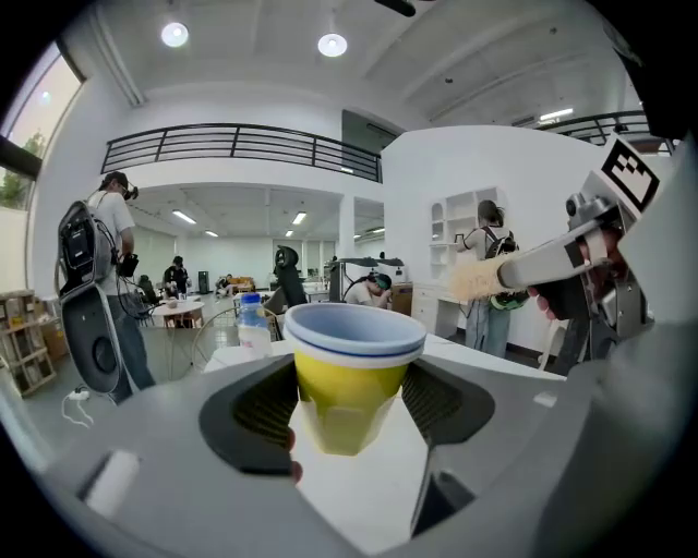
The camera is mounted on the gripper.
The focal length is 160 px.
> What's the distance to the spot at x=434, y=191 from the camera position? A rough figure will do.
2.21 metres
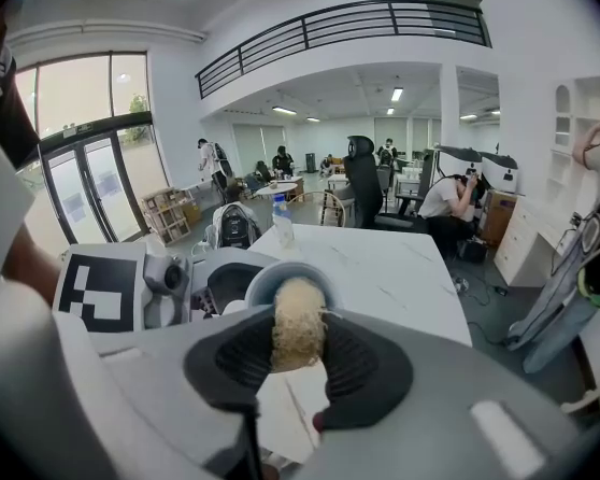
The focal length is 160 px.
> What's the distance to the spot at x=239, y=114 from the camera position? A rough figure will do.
4.00 metres
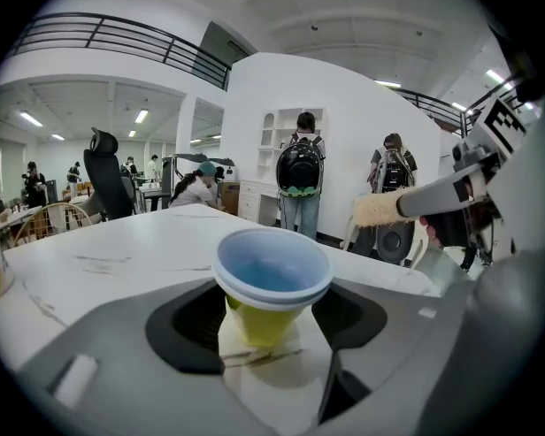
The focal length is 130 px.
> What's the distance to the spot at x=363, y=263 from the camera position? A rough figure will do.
0.23 metres
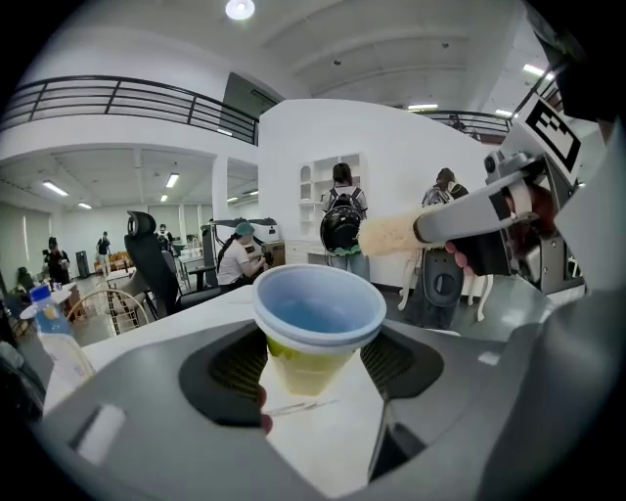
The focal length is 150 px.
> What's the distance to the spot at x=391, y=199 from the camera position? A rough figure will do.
1.72 metres
